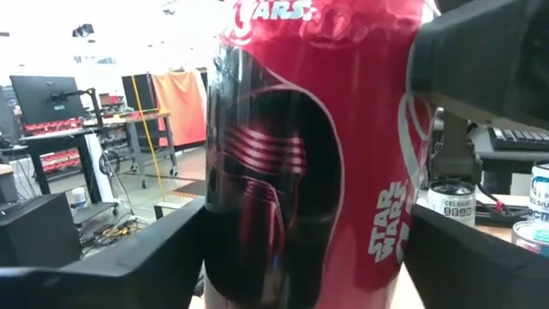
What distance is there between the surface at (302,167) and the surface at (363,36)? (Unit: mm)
32 mm
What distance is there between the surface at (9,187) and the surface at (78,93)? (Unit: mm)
1140 mm
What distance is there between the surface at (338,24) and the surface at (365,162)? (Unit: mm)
31 mm
